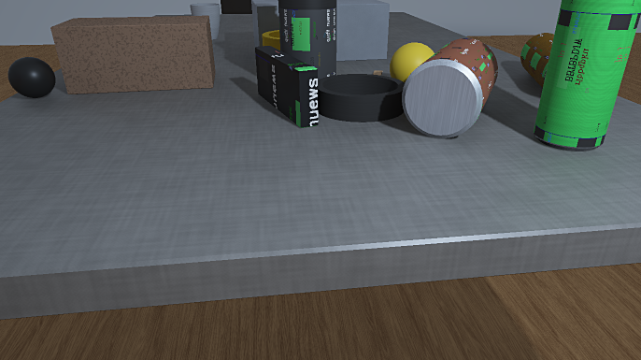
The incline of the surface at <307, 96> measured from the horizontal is 90°.
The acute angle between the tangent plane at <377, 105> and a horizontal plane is 90°.
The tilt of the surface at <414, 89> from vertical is 0°.
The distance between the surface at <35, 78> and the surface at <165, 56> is 13 cm.
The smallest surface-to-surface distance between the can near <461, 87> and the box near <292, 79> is 7 cm.
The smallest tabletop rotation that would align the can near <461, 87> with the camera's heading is 25°.
